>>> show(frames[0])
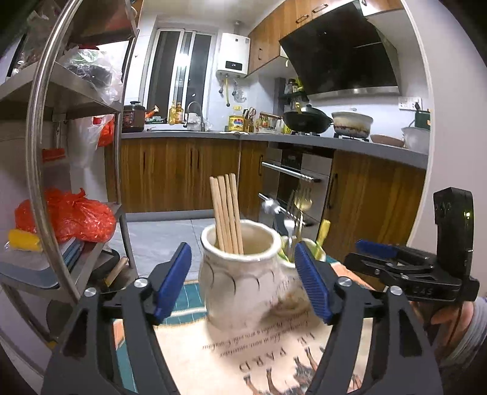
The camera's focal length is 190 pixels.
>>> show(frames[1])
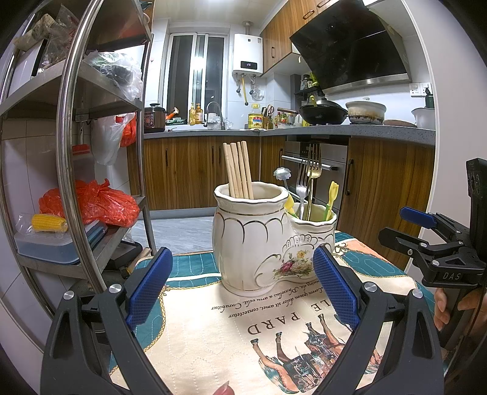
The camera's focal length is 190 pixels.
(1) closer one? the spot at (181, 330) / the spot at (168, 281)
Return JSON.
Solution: {"result": "spot at (181, 330)"}
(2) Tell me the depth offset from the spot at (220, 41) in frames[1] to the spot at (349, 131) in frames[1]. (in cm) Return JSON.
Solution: {"result_cm": -116}
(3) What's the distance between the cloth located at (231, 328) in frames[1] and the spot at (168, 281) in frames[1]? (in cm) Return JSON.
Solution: {"result_cm": 11}
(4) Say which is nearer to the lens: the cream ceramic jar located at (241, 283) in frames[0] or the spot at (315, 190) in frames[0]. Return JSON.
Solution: {"result": "cream ceramic jar located at (241, 283) in frames[0]"}
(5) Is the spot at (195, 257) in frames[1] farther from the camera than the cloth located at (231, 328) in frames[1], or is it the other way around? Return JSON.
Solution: {"result": "spot at (195, 257) in frames[1]"}
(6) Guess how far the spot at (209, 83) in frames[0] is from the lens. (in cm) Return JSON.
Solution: {"result_cm": 184}
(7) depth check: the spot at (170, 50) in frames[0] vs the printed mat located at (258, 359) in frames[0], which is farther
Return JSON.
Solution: {"result": "spot at (170, 50) in frames[0]"}
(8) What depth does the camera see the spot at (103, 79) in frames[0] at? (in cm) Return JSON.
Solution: {"result_cm": 31}
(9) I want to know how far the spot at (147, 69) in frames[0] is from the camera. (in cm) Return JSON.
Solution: {"result_cm": 156}
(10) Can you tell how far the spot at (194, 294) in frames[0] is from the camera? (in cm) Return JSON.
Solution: {"result_cm": 25}
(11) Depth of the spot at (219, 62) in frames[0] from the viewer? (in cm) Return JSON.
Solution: {"result_cm": 160}
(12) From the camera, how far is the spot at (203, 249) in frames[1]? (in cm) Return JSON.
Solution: {"result_cm": 121}
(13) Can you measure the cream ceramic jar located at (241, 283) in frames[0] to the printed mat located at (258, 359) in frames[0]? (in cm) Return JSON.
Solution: {"result_cm": 11}
